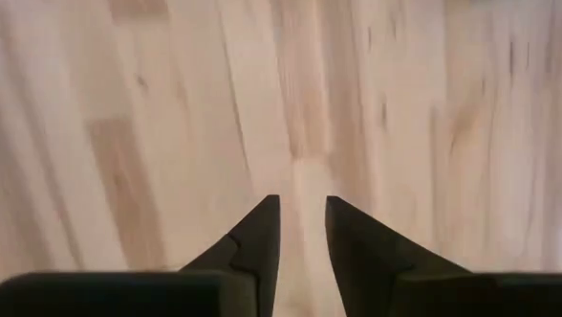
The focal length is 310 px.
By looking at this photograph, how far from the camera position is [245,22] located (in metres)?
0.277

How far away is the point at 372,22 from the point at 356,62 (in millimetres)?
41

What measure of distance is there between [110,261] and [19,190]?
0.331ft

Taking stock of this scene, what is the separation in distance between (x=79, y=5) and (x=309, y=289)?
1.137 feet

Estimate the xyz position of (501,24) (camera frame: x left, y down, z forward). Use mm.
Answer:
(-231, -141, 325)

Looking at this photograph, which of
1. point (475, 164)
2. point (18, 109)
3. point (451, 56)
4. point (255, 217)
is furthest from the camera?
point (475, 164)

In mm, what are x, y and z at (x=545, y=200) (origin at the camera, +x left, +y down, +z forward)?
(-327, 52, 384)

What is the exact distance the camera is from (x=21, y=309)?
36 millimetres

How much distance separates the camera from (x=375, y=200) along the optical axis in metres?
0.338

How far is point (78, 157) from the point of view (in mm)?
272

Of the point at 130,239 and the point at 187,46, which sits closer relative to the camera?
the point at 187,46

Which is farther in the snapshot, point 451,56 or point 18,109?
point 451,56

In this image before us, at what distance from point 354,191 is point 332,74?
123 millimetres

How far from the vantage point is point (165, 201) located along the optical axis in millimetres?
294

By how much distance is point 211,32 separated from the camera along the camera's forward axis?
10.74 inches

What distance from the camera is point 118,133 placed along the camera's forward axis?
274 millimetres

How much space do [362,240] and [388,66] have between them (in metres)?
0.277

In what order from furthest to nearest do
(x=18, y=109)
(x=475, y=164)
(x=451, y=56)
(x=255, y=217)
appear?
(x=475, y=164)
(x=451, y=56)
(x=18, y=109)
(x=255, y=217)

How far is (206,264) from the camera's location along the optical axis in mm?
61

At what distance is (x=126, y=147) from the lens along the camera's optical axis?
27.8 cm

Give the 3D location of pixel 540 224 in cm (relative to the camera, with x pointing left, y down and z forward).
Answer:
(-32.5, 8.3, 38.9)

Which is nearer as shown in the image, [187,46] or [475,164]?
[187,46]

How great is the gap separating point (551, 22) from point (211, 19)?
1.183ft
